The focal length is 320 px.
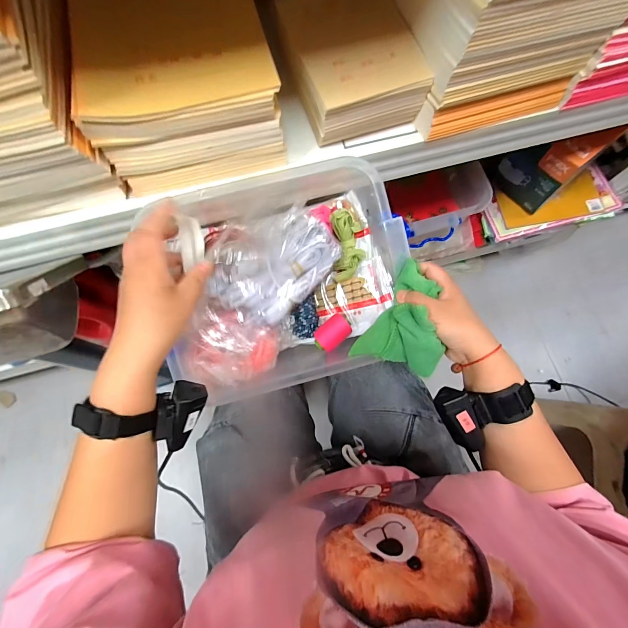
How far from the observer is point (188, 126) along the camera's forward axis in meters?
0.33

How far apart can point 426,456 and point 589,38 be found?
0.52 m

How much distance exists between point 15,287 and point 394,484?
0.40m

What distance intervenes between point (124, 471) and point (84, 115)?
0.34 m

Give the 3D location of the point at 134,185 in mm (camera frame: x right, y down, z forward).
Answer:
(-211, -150, 376)

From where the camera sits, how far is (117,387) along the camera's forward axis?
0.28 m

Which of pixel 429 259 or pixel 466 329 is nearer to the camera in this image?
pixel 466 329

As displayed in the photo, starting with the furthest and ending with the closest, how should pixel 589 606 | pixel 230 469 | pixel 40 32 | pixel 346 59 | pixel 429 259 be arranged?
1. pixel 429 259
2. pixel 230 469
3. pixel 346 59
4. pixel 40 32
5. pixel 589 606

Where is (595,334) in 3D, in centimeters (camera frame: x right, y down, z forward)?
(86.3, 6.2, 98.3)

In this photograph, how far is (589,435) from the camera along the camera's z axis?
25.66 inches

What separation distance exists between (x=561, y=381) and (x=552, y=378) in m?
0.04

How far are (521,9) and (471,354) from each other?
1.072 feet

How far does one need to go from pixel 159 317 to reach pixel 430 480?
290 millimetres

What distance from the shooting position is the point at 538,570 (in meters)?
0.20

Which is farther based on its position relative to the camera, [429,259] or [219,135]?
[429,259]

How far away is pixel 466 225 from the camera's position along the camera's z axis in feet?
2.33

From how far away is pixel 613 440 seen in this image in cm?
60.6

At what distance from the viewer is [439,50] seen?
13.16 inches

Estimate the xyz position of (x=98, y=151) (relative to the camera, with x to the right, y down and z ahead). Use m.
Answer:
(-0.223, -0.168, 0.331)

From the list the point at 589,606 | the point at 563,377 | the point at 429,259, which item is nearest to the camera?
the point at 589,606

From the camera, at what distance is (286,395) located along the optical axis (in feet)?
1.69

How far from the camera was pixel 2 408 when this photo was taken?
3.128 feet

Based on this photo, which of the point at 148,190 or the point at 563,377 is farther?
the point at 563,377
